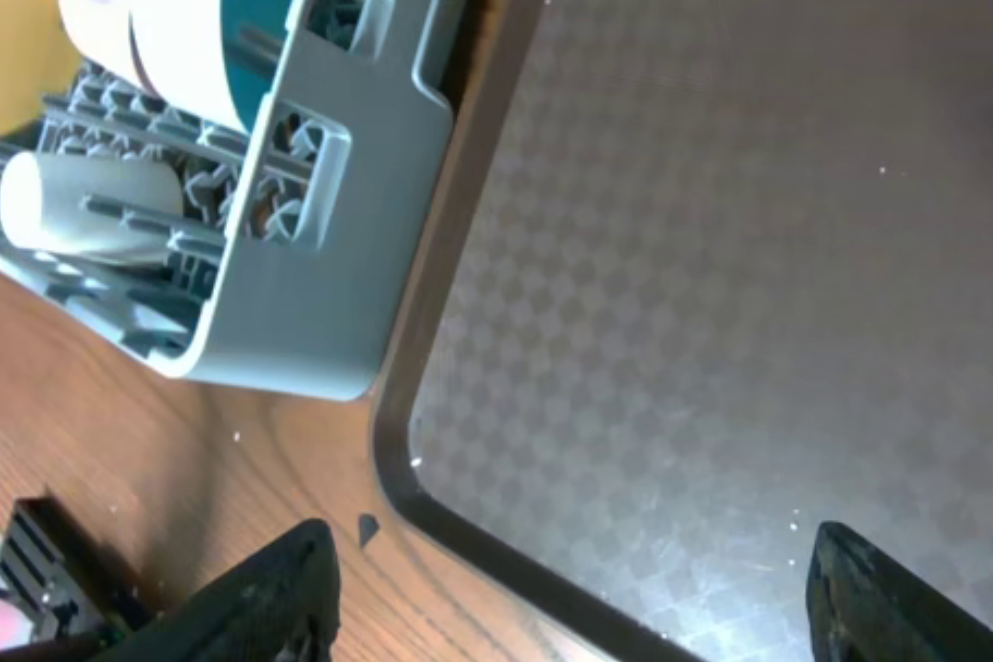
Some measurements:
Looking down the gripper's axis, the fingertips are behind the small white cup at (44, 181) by 13.0 inches.
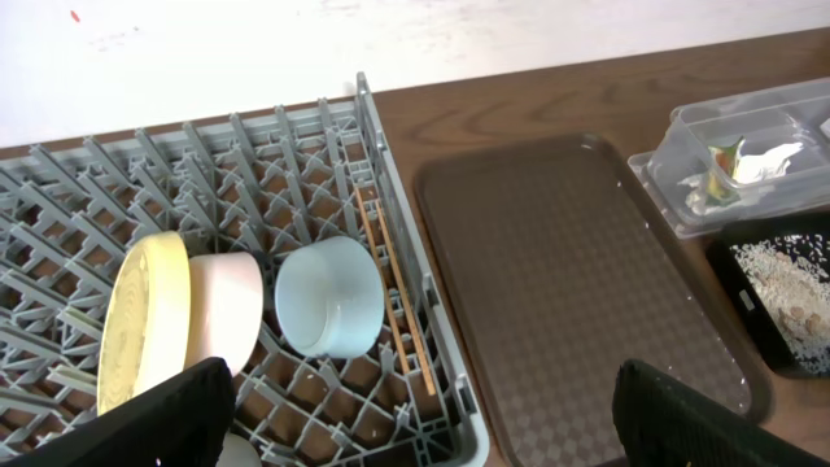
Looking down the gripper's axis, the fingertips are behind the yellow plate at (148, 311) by 6.8 inches.
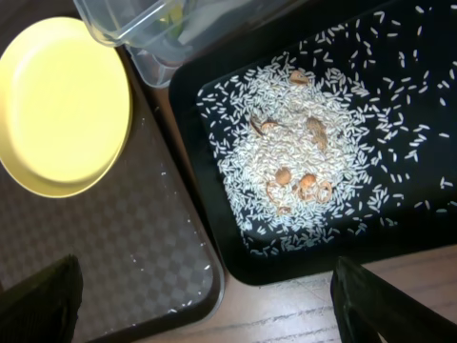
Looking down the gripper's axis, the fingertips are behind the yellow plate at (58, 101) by 10.5 inches.
